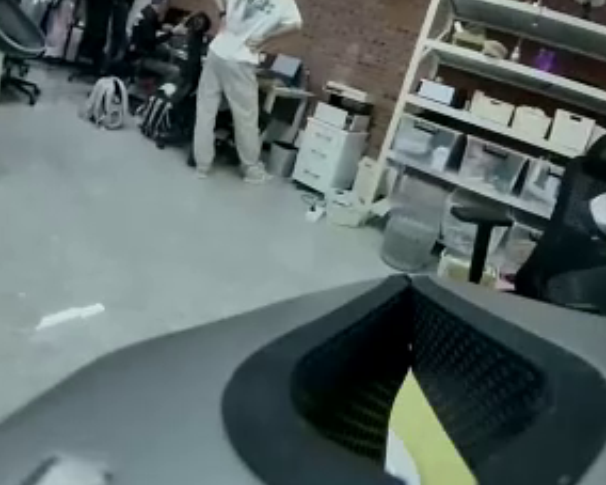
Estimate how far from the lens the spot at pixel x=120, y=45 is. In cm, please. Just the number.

271.5

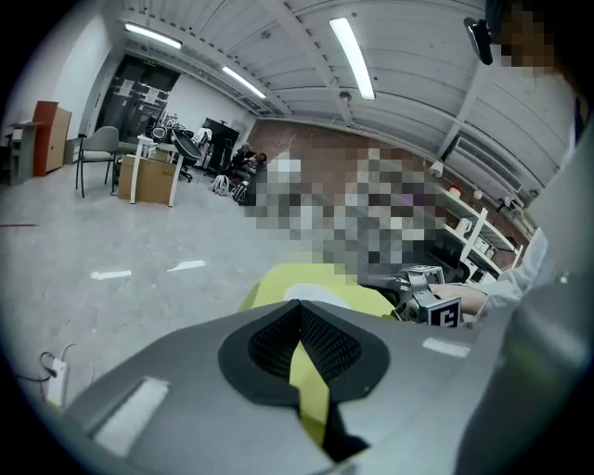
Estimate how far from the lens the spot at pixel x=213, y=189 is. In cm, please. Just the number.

261.0

